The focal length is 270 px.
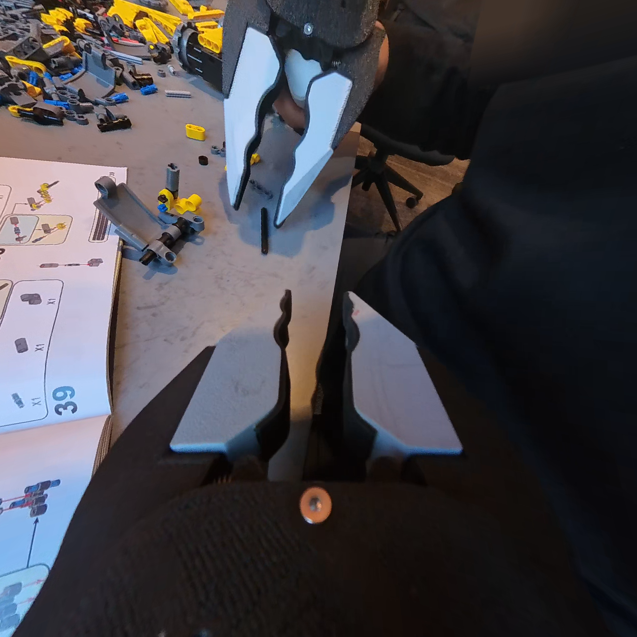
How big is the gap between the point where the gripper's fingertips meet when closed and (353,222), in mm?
1268

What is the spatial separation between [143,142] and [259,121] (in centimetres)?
11.2

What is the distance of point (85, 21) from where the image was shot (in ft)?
0.907

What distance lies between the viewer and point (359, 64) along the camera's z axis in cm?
16.9

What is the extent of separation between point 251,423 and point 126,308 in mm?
126

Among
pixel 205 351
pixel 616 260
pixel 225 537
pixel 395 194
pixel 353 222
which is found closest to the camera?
pixel 225 537

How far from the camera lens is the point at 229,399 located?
75mm

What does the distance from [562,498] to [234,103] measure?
28.5 cm

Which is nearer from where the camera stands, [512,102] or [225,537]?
[225,537]

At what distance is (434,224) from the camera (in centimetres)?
22.4

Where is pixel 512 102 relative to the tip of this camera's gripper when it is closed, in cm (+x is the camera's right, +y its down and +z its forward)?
(12.8, -12.7, 2.4)

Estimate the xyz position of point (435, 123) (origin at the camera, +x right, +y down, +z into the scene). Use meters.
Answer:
(0.124, -0.207, 0.283)

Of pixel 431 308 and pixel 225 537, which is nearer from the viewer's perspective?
pixel 225 537

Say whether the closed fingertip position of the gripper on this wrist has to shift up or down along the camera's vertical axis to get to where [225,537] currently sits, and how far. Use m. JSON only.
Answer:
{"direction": "down", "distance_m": 0.052}

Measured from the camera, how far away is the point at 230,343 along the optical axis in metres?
0.095

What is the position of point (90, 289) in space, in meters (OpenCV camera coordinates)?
(-0.118, -0.015, 0.138)

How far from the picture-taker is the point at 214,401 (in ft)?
0.242

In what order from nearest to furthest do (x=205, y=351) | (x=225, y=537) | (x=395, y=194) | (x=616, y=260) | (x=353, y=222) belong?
(x=225, y=537), (x=205, y=351), (x=616, y=260), (x=353, y=222), (x=395, y=194)

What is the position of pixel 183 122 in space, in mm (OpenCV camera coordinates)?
(-126, -183, 249)

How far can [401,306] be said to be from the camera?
21.9 cm

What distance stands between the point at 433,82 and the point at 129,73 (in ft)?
0.959

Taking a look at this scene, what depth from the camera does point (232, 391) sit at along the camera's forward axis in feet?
0.252

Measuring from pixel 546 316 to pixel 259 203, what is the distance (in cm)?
21.0

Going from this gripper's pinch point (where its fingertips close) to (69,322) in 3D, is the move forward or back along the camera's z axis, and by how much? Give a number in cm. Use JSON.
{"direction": "back", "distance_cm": 2.6}

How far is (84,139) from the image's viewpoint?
0.204 meters

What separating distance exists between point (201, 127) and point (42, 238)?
0.176 m

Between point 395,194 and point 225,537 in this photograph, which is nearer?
point 225,537
